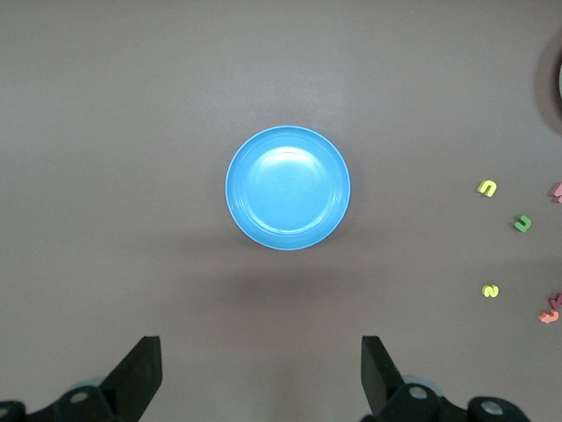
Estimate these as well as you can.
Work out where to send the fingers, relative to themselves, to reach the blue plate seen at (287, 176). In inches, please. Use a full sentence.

The gripper-frame move from the fingertips to the blue plate seen at (287, 176) is 0.6 inches right, 3.6 inches up and 15.7 inches forward.

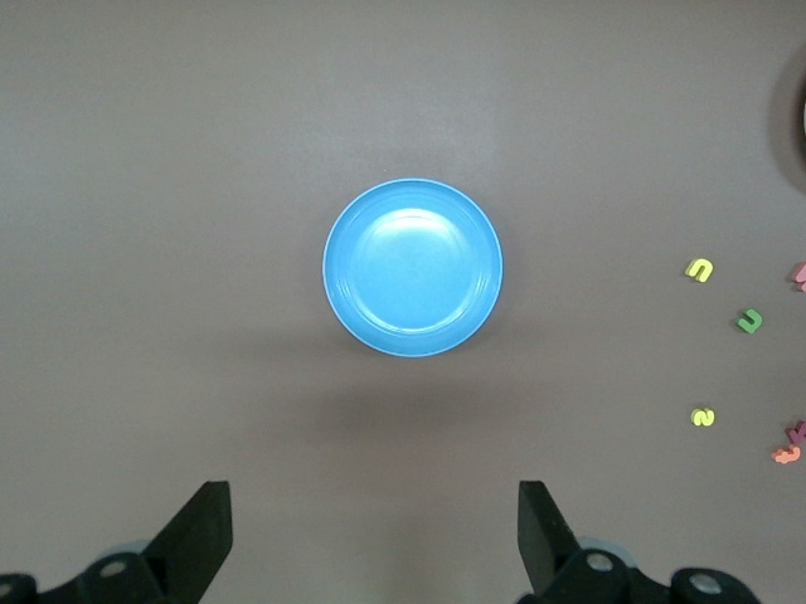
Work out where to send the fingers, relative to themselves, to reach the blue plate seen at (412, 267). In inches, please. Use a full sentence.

The gripper-frame move from the fingertips to the blue plate seen at (412, 267) is 0.6 inches right, 2.9 inches up and 15.7 inches forward.

